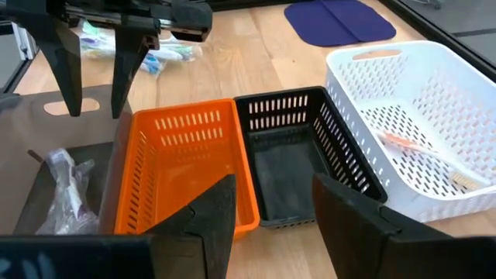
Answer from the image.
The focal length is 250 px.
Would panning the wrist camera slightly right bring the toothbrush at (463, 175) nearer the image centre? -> yes
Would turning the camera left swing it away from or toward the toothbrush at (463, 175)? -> away from
